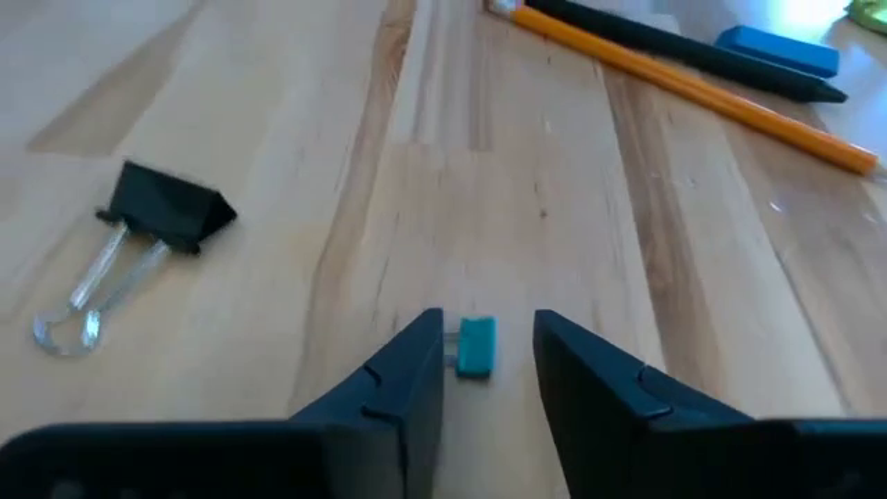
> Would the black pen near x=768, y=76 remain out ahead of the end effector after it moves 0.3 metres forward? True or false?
false
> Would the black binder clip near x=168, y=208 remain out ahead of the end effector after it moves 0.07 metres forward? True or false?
false
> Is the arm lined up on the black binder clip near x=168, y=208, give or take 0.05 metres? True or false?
false
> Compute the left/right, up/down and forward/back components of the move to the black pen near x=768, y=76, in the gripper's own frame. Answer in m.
Go 0.125 metres right, 0.058 metres up and 0.110 metres forward.
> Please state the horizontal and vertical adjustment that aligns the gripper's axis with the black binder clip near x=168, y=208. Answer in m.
Move 0.093 metres left and 0.021 metres up.
